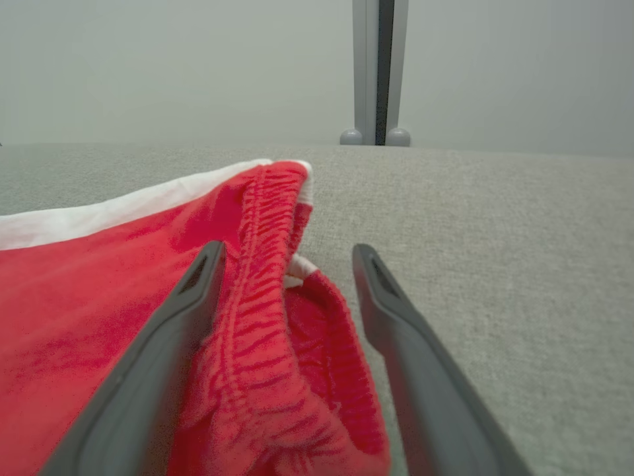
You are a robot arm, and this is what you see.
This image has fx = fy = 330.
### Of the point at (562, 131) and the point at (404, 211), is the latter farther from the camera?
Nope

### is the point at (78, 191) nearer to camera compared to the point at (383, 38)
Yep

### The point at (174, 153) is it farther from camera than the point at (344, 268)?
Yep

